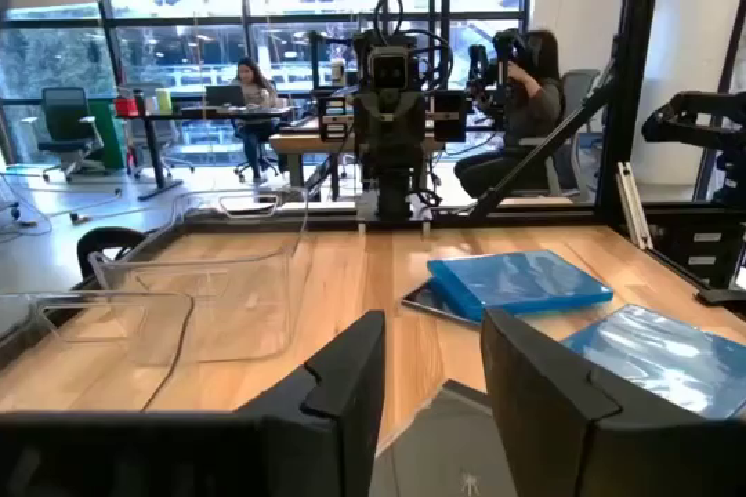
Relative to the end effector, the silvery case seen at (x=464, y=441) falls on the right.
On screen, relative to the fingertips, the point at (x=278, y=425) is lower.
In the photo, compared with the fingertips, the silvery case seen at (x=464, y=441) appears lower.
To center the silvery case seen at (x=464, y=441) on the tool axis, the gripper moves 3.8 cm to the right and 17.8 cm down.
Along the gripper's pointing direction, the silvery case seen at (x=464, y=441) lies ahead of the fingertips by 15.5 cm.
